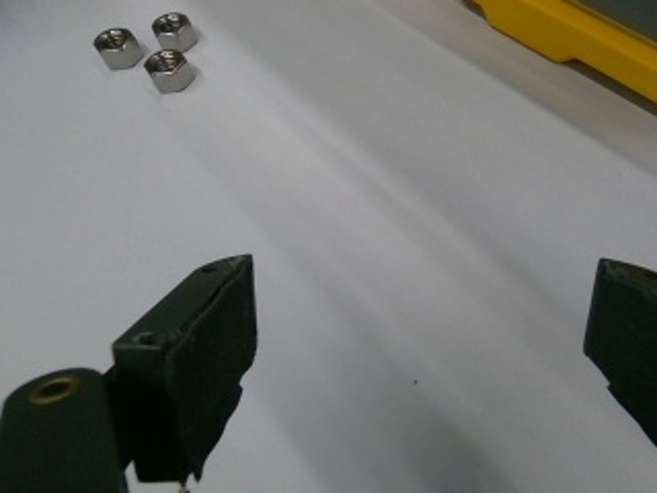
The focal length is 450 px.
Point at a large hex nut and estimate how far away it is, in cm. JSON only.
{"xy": [167, 66], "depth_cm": 24.4}
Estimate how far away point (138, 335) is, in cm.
6.6
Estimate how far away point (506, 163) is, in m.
0.209
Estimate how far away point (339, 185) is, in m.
0.207
